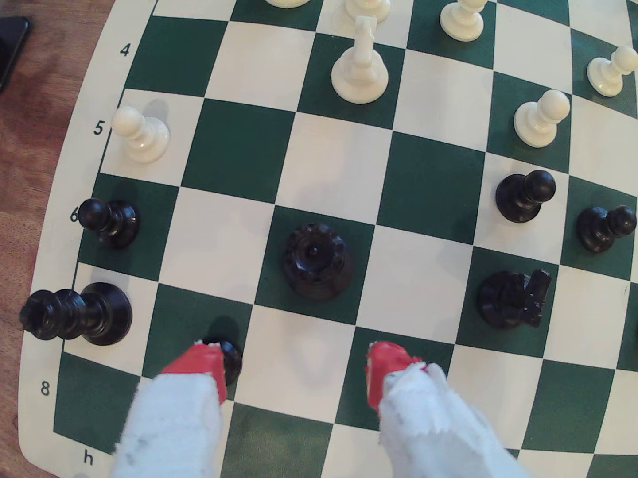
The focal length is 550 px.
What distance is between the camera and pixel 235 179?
0.644 ft

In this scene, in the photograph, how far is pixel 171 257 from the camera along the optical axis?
0.193 metres

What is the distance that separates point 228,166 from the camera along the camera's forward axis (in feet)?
0.646

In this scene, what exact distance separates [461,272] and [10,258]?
181 millimetres

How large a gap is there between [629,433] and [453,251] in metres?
0.115

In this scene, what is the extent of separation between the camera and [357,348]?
0.617 feet

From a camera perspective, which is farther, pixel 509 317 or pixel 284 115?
pixel 284 115

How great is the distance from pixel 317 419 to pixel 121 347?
0.077 metres

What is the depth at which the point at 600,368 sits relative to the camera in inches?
7.29

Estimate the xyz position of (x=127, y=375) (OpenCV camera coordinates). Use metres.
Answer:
(-0.071, 0.051, 0.188)

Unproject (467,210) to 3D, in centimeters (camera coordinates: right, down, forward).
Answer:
(5.4, -1.1, 19.3)

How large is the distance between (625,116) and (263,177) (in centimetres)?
15.7

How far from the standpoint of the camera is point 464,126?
0.648 feet

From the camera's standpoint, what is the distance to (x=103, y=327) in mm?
179

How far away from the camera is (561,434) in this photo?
0.598 feet

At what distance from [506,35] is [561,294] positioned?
0.109 m

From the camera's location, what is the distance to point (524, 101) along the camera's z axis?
0.199 meters

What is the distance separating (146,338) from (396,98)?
0.129m

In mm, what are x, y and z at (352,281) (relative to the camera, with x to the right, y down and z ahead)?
(12, 15, 191)
